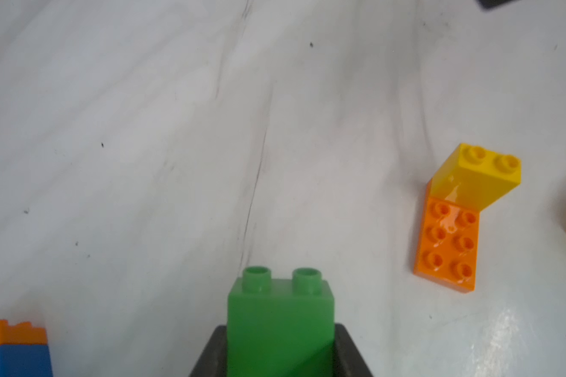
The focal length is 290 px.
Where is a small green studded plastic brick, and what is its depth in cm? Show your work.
Pixel: (280, 311)
Edge pixels: (227, 349), (332, 352)
Size in pixels = √((332 - 227)² + (352 - 349)²) = 105 px
True size ≈ 3.0 cm
Distance = focal length × true size / size in pixels = 290 × 3.0 / 105 = 8.3 cm
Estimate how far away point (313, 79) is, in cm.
25.5
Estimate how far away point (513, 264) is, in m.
0.178
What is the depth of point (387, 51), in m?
0.265
